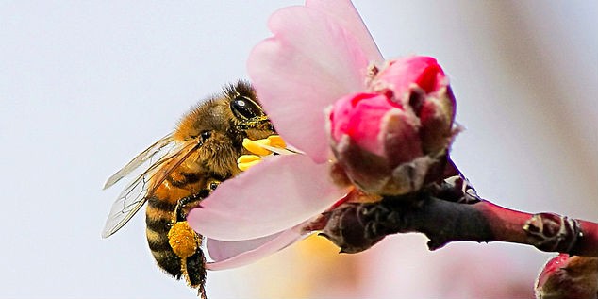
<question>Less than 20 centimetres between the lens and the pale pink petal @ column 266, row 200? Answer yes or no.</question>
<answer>yes</answer>
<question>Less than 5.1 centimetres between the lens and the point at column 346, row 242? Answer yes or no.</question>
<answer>no</answer>
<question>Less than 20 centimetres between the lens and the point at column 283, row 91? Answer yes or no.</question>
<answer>yes</answer>
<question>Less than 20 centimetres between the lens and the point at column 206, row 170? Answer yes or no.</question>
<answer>yes</answer>
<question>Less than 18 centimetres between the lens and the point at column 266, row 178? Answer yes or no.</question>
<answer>yes</answer>
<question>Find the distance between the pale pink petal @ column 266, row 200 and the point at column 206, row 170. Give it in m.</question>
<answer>~0.040 metres</answer>
